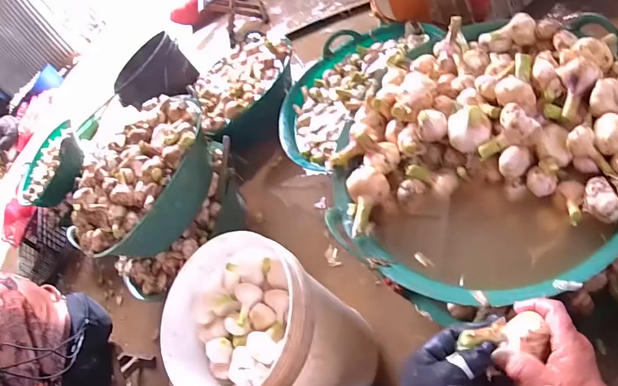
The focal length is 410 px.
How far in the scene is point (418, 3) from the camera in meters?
1.079

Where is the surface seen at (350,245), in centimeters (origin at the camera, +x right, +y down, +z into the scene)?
(5.7, 7.3, 56.8)

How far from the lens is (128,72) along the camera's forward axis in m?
1.645

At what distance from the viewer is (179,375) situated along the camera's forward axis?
2.148 feet

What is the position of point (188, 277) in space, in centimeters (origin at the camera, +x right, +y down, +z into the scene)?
(-24.1, 15.9, 77.1)

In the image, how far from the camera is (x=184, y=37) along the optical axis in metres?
3.316

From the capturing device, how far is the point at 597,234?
419mm

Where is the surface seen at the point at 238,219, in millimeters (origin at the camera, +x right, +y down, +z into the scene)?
(-213, 76, 1224)

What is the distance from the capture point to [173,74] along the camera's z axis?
5.146 feet

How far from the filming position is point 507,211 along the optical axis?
1.686 feet

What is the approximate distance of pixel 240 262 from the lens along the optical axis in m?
0.781

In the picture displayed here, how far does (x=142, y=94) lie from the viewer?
5.317ft
